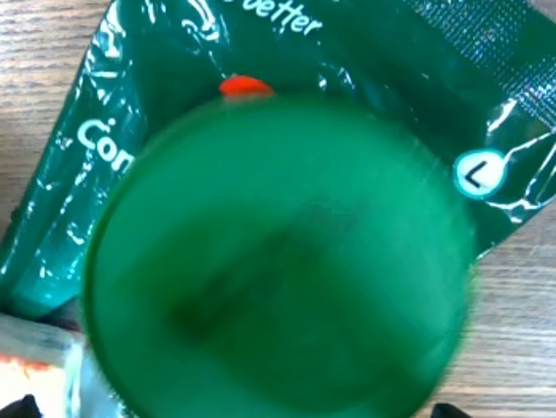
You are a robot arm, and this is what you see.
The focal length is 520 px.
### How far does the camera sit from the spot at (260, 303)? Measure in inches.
About 4.4 in.

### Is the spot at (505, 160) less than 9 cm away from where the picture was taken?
No.

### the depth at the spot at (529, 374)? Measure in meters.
About 0.204 m.

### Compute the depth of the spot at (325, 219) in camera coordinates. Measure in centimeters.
About 11.3 cm.

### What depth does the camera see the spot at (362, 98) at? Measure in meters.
About 0.153 m.

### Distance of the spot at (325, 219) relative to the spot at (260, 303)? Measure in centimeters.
About 2.3 cm.

